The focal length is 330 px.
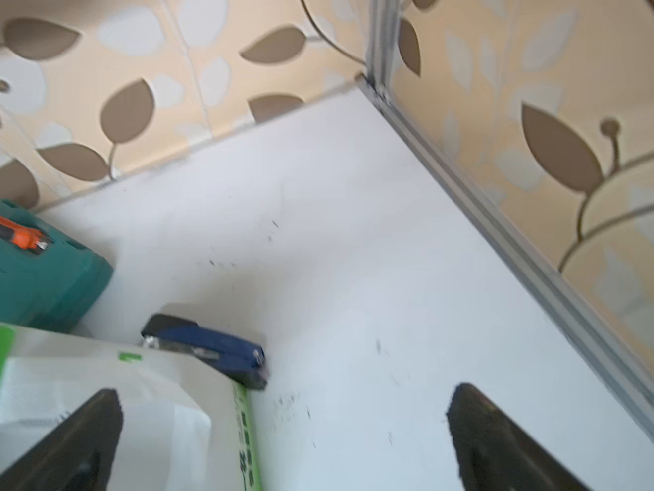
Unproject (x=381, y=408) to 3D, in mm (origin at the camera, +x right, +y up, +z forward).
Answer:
(50, -145, 347)

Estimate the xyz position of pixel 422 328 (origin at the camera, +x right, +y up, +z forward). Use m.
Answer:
(0.098, -0.082, 0.385)

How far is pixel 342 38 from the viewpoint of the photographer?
0.56 metres

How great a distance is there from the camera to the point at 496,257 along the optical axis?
42.7 cm

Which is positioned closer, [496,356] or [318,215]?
[496,356]

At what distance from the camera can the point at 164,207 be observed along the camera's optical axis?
1.605 ft

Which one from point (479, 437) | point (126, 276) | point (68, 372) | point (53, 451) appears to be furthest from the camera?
point (126, 276)

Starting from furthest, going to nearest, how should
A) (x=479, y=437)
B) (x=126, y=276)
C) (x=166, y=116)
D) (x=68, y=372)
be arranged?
1. (x=166, y=116)
2. (x=126, y=276)
3. (x=68, y=372)
4. (x=479, y=437)

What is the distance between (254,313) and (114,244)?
25.1cm

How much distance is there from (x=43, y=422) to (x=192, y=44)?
0.47 meters

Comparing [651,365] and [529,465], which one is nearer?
[529,465]

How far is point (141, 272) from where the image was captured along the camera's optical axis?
1.418 ft

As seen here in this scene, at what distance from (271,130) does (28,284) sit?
411mm

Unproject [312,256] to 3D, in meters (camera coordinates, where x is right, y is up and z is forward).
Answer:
(-0.021, -0.012, 0.434)

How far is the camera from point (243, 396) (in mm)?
340

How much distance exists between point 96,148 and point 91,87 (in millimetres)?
97

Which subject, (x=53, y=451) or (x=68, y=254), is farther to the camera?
(x=68, y=254)

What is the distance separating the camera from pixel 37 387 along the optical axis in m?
0.15

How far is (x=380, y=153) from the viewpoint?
520mm

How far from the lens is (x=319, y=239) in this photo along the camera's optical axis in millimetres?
446

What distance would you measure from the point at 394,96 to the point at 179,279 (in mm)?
418

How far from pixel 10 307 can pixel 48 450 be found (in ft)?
1.40

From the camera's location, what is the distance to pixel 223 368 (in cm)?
33.5
